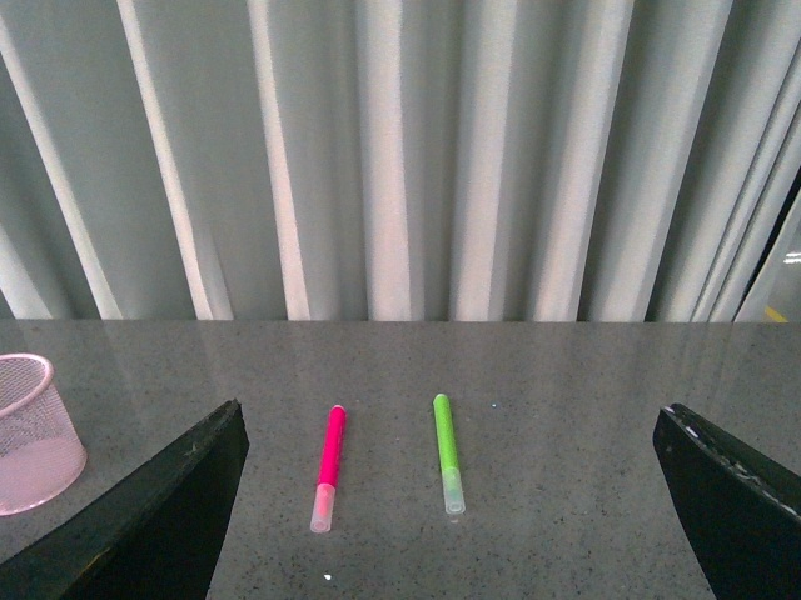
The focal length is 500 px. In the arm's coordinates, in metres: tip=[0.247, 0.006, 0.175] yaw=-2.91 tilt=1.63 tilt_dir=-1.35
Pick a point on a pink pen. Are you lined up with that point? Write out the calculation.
Pink pen: at (329, 465)
Spot straight below the gripper: below the picture
Error right in the picture ≈ -0.076 m
Error up in the picture ≈ 0.242 m
Picture right, in the arm's axes = (cos(yaw), sin(yaw)) = (cos(-2.91), sin(-2.91)) = (-0.973, -0.230)
Picture up, in the arm's axes = (-sin(yaw), cos(yaw)) = (0.230, -0.973)
Move = error right × picture right + error up × picture up = -0.076 × (-0.973, -0.230) + 0.242 × (0.230, -0.973) = (0.130, -0.218) m
Target = tip + move = (0.247, 0.006) + (0.130, -0.218) = (0.377, -0.212) m
Length of the move = √(0.130² + (-0.218)²) = 0.254 m
Lined up (within 0.02 m)? 0.254 ≥ 0.02, so no
